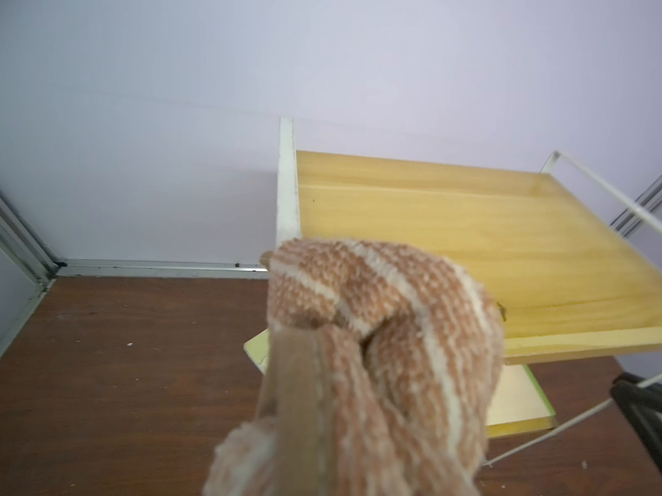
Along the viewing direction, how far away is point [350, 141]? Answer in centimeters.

46.5 centimeters

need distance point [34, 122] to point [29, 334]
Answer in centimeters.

30.1 centimeters

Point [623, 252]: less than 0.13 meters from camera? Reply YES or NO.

NO

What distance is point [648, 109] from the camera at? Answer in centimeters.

45.4 centimeters

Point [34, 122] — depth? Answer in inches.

16.1 inches

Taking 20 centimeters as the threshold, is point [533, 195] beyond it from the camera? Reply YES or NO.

YES

